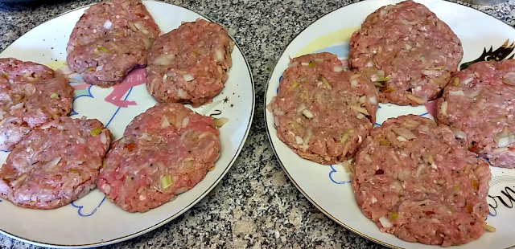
**How long is the raw burger patty at column 159, row 157, as best you can tell in inches? Reply in plain English.**
About 4.1 inches.

